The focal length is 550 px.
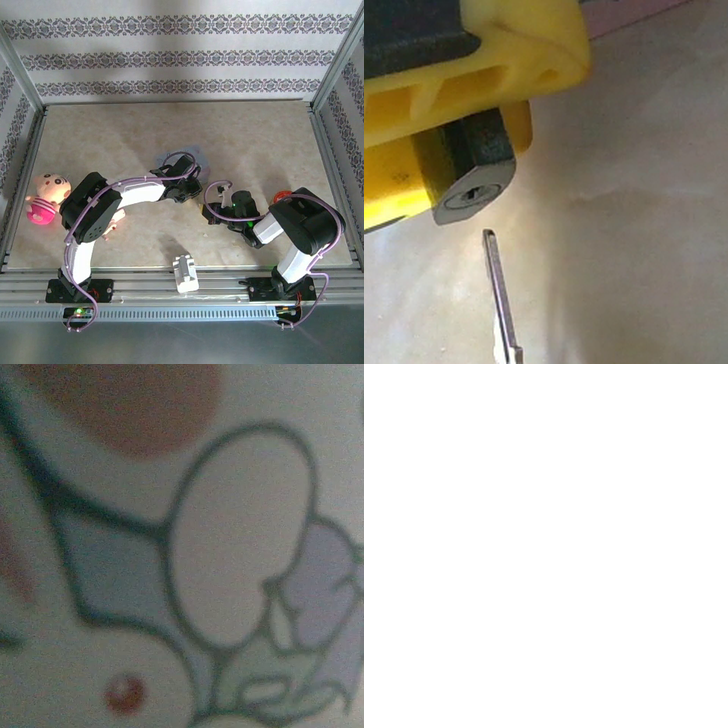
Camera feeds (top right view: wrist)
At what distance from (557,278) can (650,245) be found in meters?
0.022

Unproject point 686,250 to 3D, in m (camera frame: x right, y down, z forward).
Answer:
(0.025, 0.012, 0.100)

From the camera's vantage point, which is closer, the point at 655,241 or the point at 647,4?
the point at 655,241

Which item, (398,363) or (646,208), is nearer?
(646,208)

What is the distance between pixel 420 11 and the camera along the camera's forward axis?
0.066 m

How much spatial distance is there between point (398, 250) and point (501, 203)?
0.130ft

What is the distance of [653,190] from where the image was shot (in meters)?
0.109

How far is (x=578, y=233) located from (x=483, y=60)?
5.2cm

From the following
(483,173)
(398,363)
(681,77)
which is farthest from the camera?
(398,363)

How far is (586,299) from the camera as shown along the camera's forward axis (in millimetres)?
109

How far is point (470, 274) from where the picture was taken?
132mm

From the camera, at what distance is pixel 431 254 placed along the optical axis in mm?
144

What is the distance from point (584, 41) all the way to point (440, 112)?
2.7cm

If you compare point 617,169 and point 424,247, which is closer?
point 617,169

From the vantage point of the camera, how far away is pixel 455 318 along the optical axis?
0.130 m

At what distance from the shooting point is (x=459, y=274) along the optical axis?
13.5cm

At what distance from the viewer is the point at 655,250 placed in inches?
4.09

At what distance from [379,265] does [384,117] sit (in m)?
0.092

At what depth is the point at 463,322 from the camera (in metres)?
0.127

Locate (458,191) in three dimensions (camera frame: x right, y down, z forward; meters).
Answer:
(-0.016, 0.002, 0.098)

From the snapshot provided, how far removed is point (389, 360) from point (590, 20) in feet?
0.330

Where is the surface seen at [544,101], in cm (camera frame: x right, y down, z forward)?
(-0.1, -2.0, 13.9)

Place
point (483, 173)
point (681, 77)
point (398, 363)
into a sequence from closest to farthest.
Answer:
1. point (483, 173)
2. point (681, 77)
3. point (398, 363)
